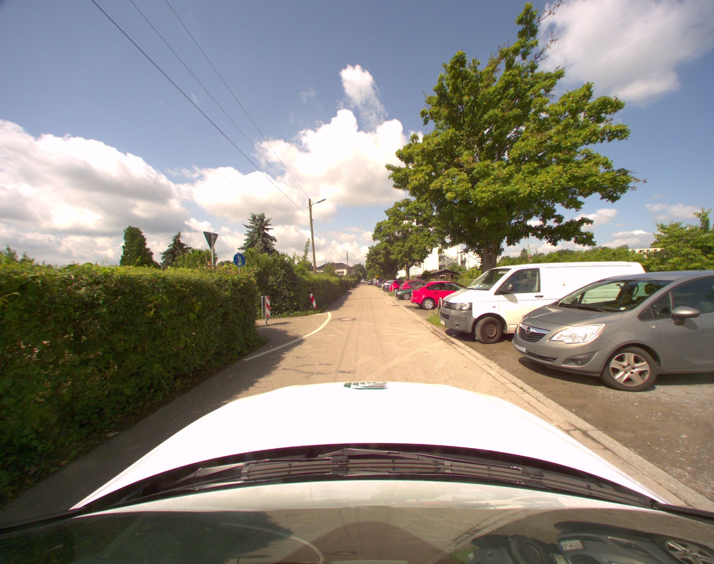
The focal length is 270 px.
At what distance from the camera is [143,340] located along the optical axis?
3310 millimetres

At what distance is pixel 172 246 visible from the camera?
3935cm

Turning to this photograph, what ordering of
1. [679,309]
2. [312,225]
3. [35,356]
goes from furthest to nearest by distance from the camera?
[312,225] → [679,309] → [35,356]

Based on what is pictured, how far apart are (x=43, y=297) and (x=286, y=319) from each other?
8.74 metres

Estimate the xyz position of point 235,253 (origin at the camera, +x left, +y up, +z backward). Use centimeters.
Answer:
(517, 110, -1092)

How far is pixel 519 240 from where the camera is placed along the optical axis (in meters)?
10.3

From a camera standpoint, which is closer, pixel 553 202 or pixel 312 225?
pixel 553 202

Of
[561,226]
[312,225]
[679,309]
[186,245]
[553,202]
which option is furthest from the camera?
[186,245]

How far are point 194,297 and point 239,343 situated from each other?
1758 millimetres

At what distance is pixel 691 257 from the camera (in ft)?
42.8

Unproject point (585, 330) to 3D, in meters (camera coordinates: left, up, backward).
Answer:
(-3.21, -0.71, -3.84)

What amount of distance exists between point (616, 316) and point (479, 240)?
218 inches

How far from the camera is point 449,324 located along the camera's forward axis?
6.86 metres

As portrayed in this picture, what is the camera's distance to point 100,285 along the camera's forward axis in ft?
9.29

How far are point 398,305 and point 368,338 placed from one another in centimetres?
977

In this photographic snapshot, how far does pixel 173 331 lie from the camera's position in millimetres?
3638

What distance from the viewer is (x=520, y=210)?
834 centimetres

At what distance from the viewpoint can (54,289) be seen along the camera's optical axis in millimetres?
2331

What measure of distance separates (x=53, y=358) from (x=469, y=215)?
30.4ft

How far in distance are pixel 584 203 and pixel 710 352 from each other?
192 inches

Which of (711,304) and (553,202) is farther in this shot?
(553,202)

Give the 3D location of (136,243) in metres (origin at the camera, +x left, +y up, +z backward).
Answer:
(39.02, 6.33, -46.29)

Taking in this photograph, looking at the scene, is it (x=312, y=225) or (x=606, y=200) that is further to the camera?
(x=312, y=225)
